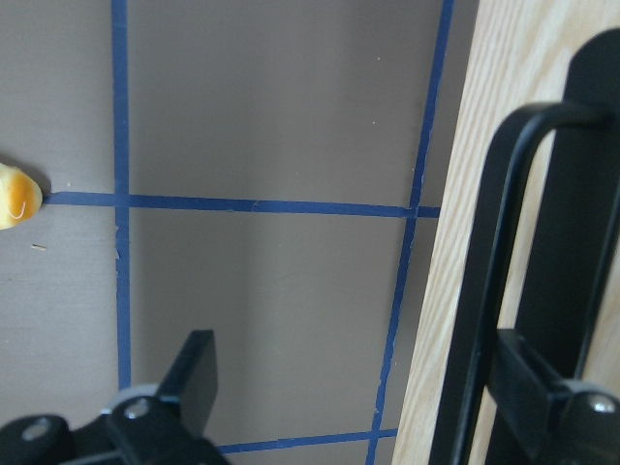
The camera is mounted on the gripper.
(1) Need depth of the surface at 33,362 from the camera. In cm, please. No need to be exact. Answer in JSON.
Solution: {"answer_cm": 36}
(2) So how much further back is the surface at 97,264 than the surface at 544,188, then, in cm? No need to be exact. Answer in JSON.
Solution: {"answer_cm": 20}
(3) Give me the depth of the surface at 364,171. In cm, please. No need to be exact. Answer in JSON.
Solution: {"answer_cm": 38}
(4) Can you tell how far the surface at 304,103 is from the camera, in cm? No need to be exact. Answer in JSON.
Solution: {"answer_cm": 35}
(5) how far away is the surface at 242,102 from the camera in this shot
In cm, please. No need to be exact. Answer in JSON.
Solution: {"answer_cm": 34}
